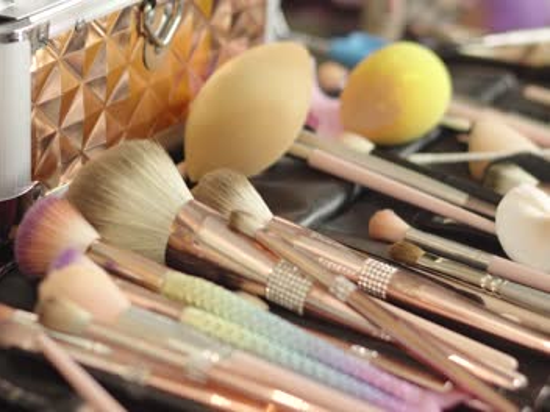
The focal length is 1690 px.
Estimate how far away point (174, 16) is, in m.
0.602
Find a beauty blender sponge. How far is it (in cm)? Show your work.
Pixel: (249, 111)
Endpoints: (188, 175), (305, 49)
Apparent span = √((305 - 188)² + (175 - 49)²) = 172 px
Physical span ≈ 6.1 cm
Depth = focal length × physical span / apparent span = 1690 × 6.1 / 172 = 59.9 cm
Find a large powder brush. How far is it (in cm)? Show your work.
Pixel: (189, 231)
Endpoints: (89, 163), (389, 378)
Apparent span = √((389 - 89)² + (378 - 163)²) = 369 px
Physical span ≈ 11.4 cm
Depth = focal length × physical span / apparent span = 1690 × 11.4 / 369 = 52.2 cm
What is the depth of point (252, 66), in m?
0.601
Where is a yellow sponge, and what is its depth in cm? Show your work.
Pixel: (396, 94)
Endpoints: (344, 125), (444, 66)
Apparent span = √((444 - 344)² + (125 - 66)²) = 116 px
Physical span ≈ 4.4 cm
Depth = focal length × physical span / apparent span = 1690 × 4.4 / 116 = 64.1 cm
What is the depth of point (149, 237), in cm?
52.7
